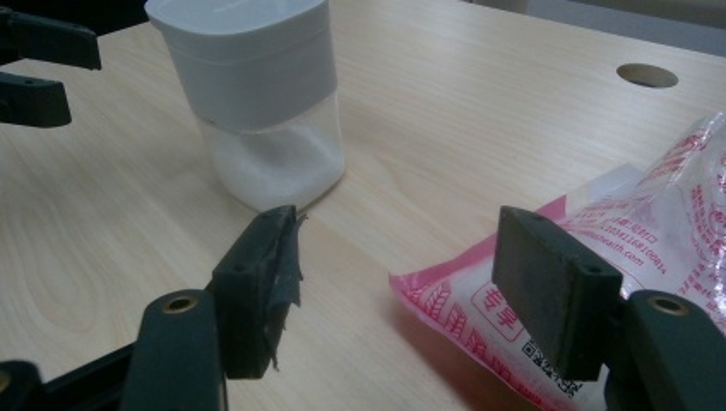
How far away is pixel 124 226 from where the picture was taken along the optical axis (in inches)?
9.53

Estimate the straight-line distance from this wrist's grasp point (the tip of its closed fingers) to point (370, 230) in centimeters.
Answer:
11.6

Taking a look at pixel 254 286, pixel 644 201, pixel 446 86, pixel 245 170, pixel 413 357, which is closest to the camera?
pixel 254 286

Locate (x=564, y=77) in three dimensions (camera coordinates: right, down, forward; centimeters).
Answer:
(18.9, -12.0, 34.7)

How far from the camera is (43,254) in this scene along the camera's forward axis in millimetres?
230

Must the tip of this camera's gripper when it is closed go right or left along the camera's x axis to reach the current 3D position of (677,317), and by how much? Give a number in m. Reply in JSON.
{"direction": "right", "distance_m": 0.043}

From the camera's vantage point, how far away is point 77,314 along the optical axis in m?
0.198

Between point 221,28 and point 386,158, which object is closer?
point 221,28

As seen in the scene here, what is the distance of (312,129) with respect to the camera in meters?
0.210

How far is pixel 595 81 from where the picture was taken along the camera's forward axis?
0.340 m

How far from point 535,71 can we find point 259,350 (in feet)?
1.242

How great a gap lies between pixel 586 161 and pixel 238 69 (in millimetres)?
236

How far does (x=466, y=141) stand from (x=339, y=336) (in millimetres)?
179

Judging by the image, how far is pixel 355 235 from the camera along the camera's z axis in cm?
22.5

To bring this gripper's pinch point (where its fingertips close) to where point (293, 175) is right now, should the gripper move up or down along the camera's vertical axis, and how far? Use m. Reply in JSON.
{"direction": "up", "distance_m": 0.024}

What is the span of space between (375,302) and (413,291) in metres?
0.024

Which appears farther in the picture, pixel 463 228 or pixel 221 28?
pixel 463 228

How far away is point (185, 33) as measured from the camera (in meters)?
0.162

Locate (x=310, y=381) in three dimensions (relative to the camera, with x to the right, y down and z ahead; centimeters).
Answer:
(-2.3, 7.9, 16.7)

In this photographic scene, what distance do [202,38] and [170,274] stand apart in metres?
0.130

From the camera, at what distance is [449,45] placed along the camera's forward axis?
16.22 inches

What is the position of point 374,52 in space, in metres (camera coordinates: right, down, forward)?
(0.013, -0.168, 0.407)

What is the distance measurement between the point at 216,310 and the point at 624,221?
149 mm

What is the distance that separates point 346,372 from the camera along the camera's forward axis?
0.169 meters

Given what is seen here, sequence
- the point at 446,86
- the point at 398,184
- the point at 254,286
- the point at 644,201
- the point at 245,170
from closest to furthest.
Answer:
the point at 254,286 → the point at 644,201 → the point at 245,170 → the point at 398,184 → the point at 446,86

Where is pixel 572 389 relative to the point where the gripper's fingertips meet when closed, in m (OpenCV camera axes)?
(0.061, 0.055, 0.010)

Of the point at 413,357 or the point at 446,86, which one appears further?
the point at 446,86
